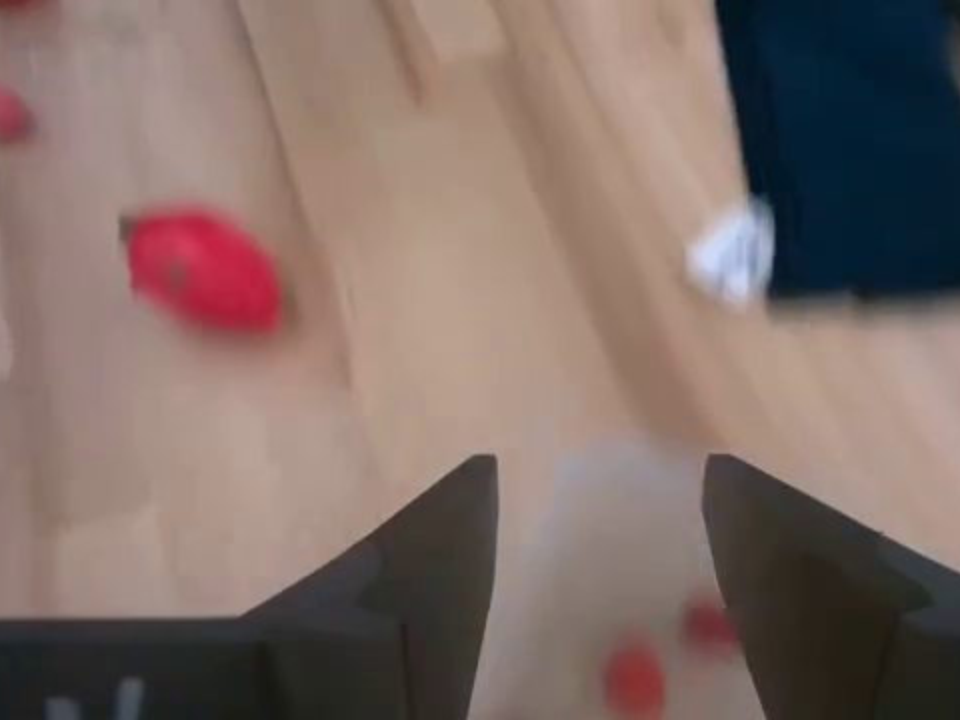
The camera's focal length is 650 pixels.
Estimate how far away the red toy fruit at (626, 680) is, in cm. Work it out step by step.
Real size ≈ 2.3 cm
Edges: (605, 680), (665, 680)
Size in the image = 665 − 605 = 60 px
Distance = focal length × real size / size in the image = 650 × 2.3 / 60 = 24.9 cm
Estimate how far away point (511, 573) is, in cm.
26.1
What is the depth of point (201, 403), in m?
0.282
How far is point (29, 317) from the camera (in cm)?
29.3
